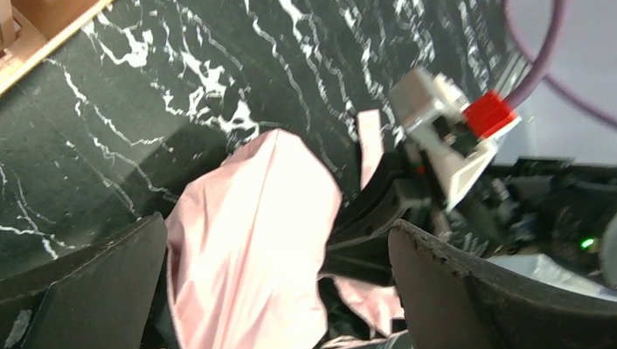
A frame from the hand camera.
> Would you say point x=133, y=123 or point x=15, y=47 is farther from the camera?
point x=133, y=123
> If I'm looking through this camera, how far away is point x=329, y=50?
33.7 cm
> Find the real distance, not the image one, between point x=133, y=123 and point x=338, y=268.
18.4 cm
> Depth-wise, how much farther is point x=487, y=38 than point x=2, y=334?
51.5 cm
